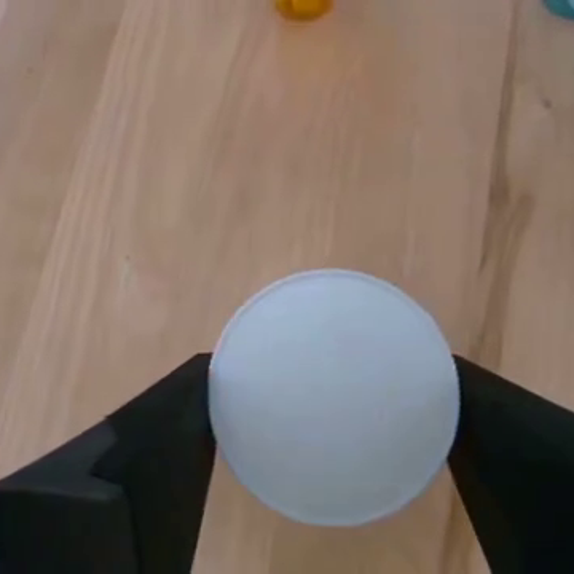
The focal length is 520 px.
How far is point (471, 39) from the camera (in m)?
0.177
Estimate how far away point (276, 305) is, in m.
0.093
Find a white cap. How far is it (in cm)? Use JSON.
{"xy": [334, 393], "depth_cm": 8.8}
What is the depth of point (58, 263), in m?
0.172
